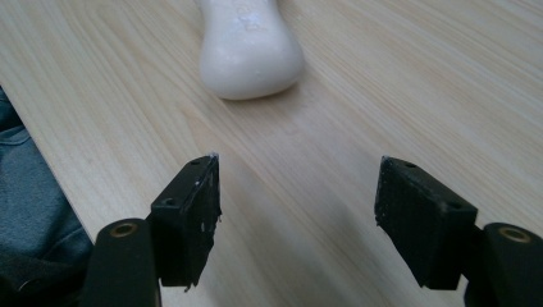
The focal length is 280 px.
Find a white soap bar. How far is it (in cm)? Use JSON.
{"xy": [251, 56], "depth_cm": 12.4}
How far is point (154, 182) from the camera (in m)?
0.133
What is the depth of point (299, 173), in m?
0.133
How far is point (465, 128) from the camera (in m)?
0.141
